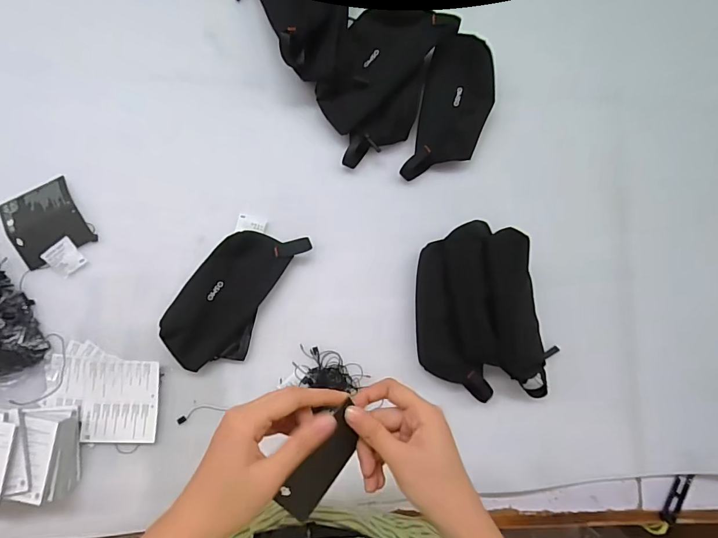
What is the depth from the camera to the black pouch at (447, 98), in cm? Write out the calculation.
Edges: (458, 33), (419, 175)
Actual span across the view ≈ 20.6 cm
Span in pixels = √((458 − 419)² + (175 − 33)²) = 147 px
Focal length ≈ 400 px
Depth = focal length × actual span ÷ span in pixels = 400 × 20.6 ÷ 147 = 56.1 cm
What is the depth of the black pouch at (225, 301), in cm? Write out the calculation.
Edges: (267, 235), (185, 370)
Actual span across the view ≈ 20.1 cm
Span in pixels = √((267 − 185)² + (370 − 235)²) = 158 px
Depth = focal length × actual span ÷ span in pixels = 400 × 20.1 ÷ 158 = 50.9 cm
